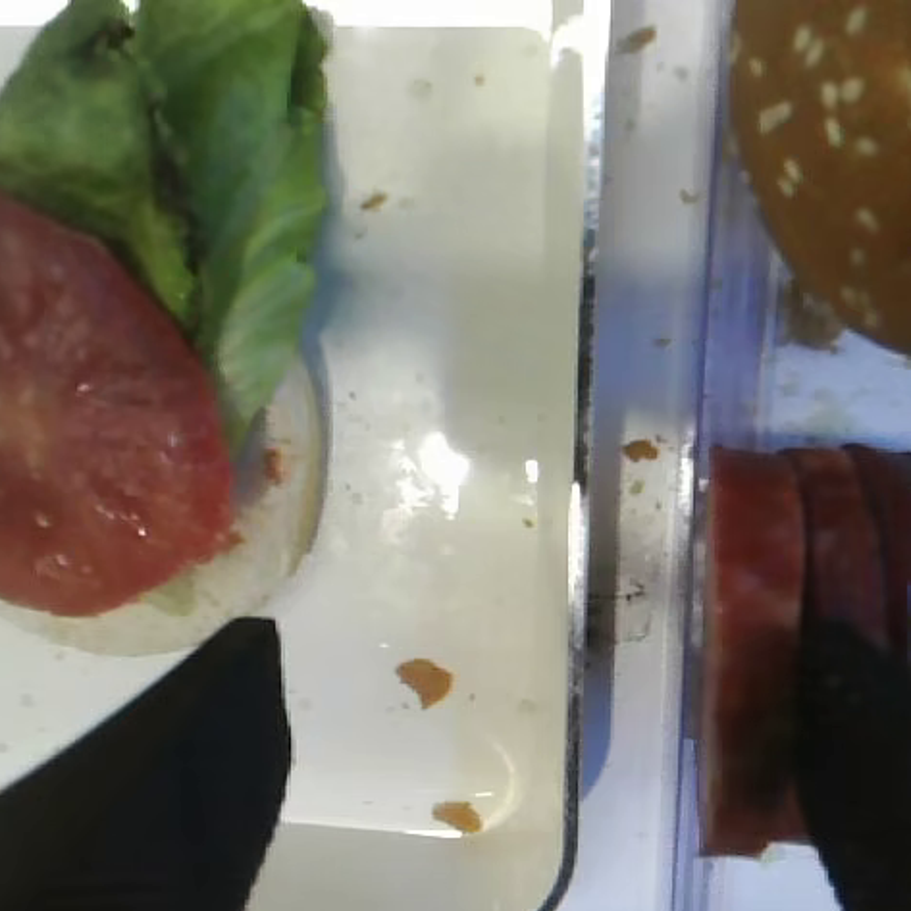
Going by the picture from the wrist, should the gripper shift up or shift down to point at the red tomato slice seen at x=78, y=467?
up
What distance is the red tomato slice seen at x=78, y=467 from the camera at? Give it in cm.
15.9 cm
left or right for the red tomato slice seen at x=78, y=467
left
